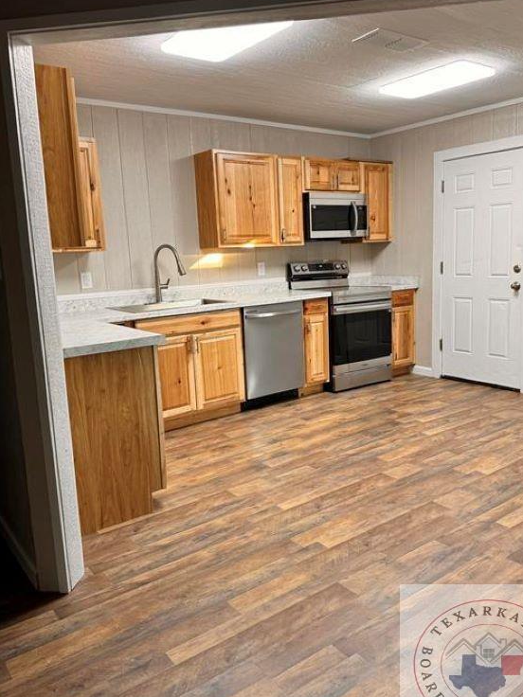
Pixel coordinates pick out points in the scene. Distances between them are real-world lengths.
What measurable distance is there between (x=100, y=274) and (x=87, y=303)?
0.25 m

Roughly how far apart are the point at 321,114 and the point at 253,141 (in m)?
0.65

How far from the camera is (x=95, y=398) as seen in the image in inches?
97.8

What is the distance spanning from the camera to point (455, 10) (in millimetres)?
2652

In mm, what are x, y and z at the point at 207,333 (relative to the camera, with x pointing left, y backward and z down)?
(411, -4085, -112)

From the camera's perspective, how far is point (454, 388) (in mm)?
4866

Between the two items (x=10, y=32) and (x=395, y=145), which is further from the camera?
(x=395, y=145)

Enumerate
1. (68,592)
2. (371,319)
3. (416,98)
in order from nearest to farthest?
1. (68,592)
2. (416,98)
3. (371,319)

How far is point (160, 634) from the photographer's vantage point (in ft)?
6.15

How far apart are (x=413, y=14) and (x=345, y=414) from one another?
2.70 m

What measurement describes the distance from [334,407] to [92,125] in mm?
2869

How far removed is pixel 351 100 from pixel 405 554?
3456mm

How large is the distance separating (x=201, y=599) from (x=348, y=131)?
4708 mm

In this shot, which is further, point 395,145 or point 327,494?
point 395,145

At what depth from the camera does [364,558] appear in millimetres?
2259

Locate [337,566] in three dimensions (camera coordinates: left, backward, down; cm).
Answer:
(-31, -221, 89)

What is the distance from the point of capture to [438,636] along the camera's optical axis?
70.4 inches

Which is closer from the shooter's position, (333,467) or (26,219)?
(26,219)

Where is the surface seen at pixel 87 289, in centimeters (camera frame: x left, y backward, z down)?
(133, -414, -45)

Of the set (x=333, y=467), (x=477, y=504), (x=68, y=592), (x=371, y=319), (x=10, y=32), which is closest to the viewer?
(x=10, y=32)

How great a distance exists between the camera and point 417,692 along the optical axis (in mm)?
1572

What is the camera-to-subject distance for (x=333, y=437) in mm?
3700

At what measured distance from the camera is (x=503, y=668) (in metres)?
1.65
